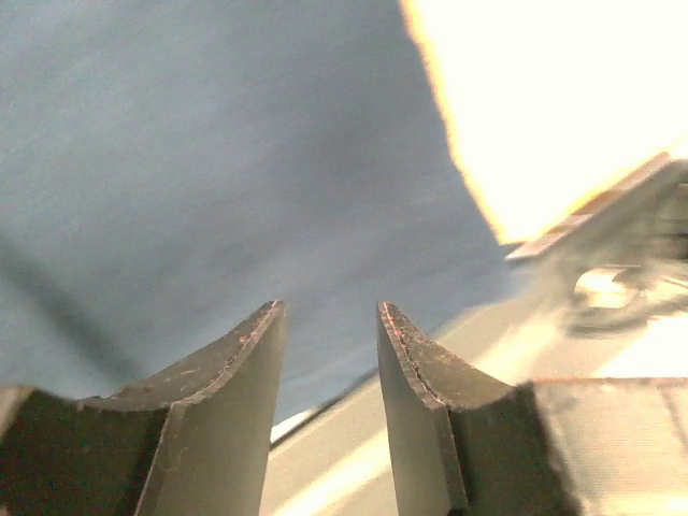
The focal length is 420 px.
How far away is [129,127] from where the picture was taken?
0.610 feet

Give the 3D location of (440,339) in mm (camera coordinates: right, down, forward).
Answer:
(61, 49, 277)

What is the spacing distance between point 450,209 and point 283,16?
0.445 feet

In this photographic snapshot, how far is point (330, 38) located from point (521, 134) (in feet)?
0.417

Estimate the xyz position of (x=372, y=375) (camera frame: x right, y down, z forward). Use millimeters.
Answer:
(16, 71, 269)

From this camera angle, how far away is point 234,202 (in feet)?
0.690

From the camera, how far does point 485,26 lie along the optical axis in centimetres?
22.3

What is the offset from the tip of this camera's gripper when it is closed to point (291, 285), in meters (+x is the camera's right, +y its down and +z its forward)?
(-0.025, -0.004, 0.084)

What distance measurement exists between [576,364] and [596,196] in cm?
13.2

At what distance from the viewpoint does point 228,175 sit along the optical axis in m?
0.206

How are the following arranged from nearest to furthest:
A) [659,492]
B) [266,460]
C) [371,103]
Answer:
1. [659,492]
2. [266,460]
3. [371,103]

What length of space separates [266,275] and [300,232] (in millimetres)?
30

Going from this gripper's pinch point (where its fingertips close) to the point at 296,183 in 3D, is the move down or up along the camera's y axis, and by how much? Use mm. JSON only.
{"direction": "up", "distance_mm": 58}

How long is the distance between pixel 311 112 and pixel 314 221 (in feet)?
0.183

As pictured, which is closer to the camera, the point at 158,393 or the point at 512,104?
the point at 158,393

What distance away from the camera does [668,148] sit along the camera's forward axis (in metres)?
0.290

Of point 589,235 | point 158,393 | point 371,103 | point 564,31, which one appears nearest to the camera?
point 158,393

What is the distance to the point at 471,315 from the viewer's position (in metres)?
0.280

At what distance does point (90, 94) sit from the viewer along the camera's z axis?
178mm

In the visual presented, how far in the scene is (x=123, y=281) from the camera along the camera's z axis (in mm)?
205

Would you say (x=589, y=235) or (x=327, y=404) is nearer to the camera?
(x=327, y=404)

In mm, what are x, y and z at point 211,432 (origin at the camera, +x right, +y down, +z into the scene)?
(-24, 30, 74)

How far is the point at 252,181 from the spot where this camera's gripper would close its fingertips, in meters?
0.093

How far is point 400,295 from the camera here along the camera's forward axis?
0.258 m

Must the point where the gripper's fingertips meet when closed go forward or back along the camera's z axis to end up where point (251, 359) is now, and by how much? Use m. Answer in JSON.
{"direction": "back", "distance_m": 0.047}

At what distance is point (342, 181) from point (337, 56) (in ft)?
0.199
